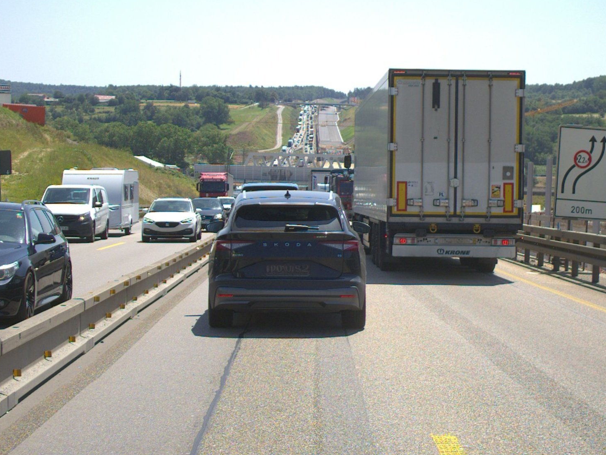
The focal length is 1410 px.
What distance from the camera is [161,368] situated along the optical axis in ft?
41.3

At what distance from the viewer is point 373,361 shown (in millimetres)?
13236

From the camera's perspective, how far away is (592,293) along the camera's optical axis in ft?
76.1

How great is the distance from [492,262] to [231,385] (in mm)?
18331

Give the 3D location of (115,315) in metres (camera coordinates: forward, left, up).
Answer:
(15.71, 2.08, -0.98)

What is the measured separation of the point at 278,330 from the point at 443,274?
12585 mm

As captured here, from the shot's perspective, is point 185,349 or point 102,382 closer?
point 102,382

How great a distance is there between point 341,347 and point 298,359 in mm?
1166

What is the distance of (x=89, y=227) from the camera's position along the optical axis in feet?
150

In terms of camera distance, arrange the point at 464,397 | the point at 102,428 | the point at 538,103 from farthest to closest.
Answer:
the point at 538,103 → the point at 464,397 → the point at 102,428

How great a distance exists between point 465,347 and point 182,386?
13.9 feet

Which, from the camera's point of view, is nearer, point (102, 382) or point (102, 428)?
point (102, 428)

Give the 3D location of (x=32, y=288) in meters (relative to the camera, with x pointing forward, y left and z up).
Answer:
(16.81, 3.22, -0.73)

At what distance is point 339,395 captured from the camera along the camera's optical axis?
36.1ft

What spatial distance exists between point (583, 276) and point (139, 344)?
15492mm

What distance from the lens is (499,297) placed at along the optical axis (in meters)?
22.1

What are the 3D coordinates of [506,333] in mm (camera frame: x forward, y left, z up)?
(16187, -2337, -1211)

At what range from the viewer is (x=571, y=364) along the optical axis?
1326 cm

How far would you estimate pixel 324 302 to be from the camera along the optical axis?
49.6 feet

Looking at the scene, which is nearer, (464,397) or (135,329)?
(464,397)

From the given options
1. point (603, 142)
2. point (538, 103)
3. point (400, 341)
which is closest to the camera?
point (400, 341)

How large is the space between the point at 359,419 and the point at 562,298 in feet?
42.6

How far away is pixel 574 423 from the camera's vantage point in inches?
386
